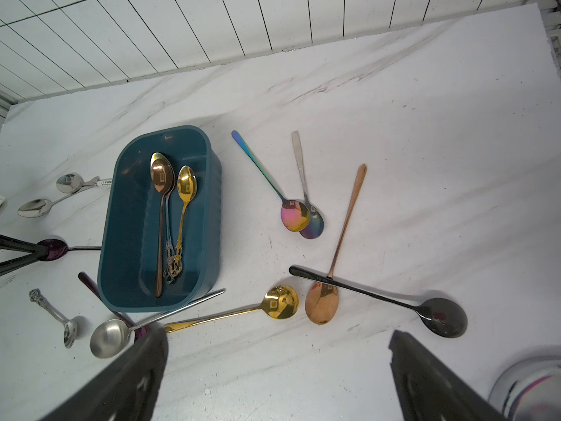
Operator: What is the depth gap between the gripper fingertips and the small gold spoon seen at (278,304), along the approach direction only?
Robot: Around 0.154 m forward.
Operator: How far forward is the rainbow spoon seen at (295,214), measured from the fingertips along where the gripper points?
Robot: That'd be 0.219 m.
Operator: From the wrist camera view, is the copper spoon seen at (323,294) on the gripper's left side?
Robot: no
Operator: Is the gripper pointing at the rainbow spoon seen at (295,214) tightly enough, meaning within 0.03 m?
Robot: no
Operator: Looking down the gripper's axis, how far ahead of the tips is the copper spoon seen at (323,294)?
Robot: That'd be 0.157 m.
